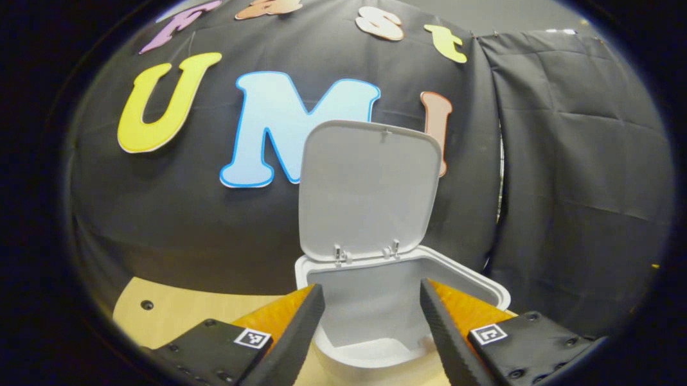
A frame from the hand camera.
In camera coordinates, the point at (392,219) has a depth of 30 cm.
From the viewpoint of this photo, the point at (265,250) is 49 cm away.
Relative to the camera, the point at (253,259) is deeper than the point at (469,334) by 43 cm.
When the point at (372,204) and the point at (500,270) are compared by distance to the camera, the closer is the point at (372,204).
The image puts the point at (283,51) at a depth of 43 cm.
Taking depth into account, the point at (372,204) and the point at (469,334) are 24 cm apart.
A string stretched from the point at (265,250) to the point at (500,270) would measure 90 cm.
